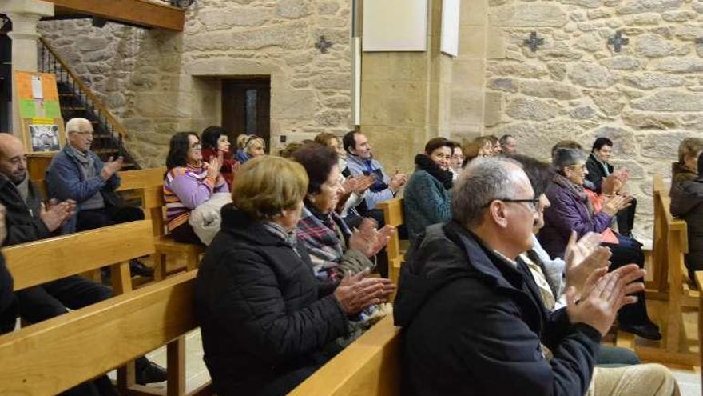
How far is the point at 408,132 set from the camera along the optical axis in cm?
553

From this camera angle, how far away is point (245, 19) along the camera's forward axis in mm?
7922

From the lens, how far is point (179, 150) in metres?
4.38

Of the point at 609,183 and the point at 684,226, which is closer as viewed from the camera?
the point at 684,226

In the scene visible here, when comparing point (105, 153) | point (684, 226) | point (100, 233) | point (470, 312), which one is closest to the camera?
point (470, 312)

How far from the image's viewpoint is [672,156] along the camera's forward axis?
6625 millimetres

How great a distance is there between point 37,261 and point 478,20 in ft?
19.0

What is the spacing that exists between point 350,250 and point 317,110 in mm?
5197

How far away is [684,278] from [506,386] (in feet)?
9.17

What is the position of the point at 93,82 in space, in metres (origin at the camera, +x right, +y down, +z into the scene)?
(-3.44, -1.54, 8.93)

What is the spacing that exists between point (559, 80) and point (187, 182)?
4.43 metres

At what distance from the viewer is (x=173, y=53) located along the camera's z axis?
834cm

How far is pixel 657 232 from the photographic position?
465 centimetres

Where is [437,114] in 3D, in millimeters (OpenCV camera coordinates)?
(711, -688, 5535)

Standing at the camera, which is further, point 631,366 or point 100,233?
point 100,233

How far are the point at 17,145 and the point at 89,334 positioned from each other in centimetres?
206

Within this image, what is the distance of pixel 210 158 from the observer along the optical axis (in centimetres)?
531

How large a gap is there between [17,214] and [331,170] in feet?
4.92

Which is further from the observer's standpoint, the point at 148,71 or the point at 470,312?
the point at 148,71

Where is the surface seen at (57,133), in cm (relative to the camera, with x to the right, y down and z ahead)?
(-306, -67, 696)

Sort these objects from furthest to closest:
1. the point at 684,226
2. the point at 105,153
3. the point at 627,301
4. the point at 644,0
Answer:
1. the point at 105,153
2. the point at 644,0
3. the point at 684,226
4. the point at 627,301

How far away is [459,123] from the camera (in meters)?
7.00

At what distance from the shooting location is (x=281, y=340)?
69.8 inches
